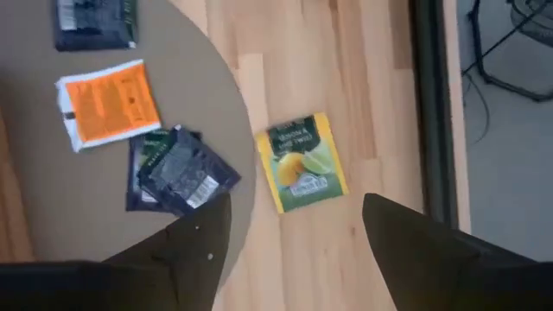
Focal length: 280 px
Suppose the dark packet @ [185, 175] gets bumped rightward in the photo. Does that move it toward the centre? -> yes
Slicing the image top to bottom at a point between the yellow-green packet @ [296, 147] and the dark packet @ [185, 175], would the dark packet @ [185, 175] be in the left or right half? -> left
